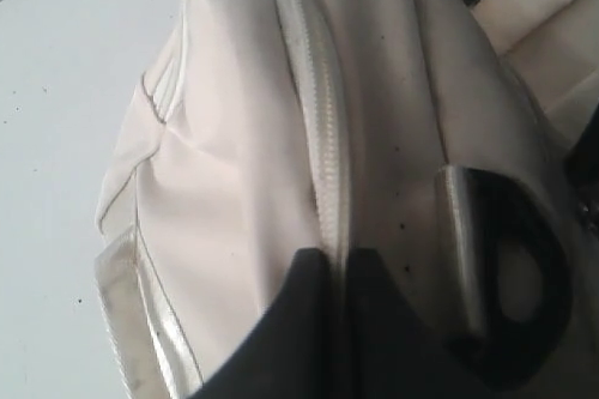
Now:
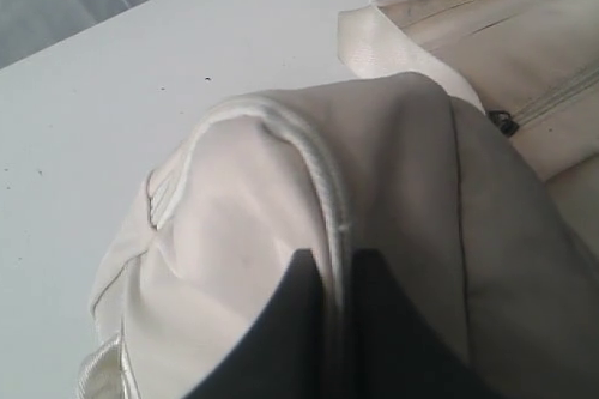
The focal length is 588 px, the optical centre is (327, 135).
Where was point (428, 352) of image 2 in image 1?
on the gripper
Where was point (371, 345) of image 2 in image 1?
on the gripper
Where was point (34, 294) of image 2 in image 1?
[50, 198]
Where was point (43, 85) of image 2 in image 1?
[40, 10]
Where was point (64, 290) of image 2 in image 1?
[77, 191]
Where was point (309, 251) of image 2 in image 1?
moved
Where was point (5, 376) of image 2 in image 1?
[32, 272]
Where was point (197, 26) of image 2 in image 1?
out of view
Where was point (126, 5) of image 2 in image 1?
out of view
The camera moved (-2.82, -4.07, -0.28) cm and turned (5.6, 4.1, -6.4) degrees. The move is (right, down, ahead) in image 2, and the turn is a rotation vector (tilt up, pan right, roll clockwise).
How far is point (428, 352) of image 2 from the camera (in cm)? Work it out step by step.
Same point in image 1: it moves with the camera, so can't triangulate
Estimated depth ≈ 7.9 cm
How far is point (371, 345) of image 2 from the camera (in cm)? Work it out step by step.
Same point in image 1: it moves with the camera, so can't triangulate
Estimated depth ≈ 8.1 cm
